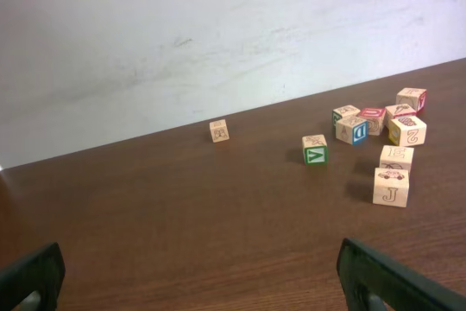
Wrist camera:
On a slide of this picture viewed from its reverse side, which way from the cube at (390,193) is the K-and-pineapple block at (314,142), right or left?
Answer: right
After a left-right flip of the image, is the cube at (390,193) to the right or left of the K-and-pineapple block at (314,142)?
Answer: left
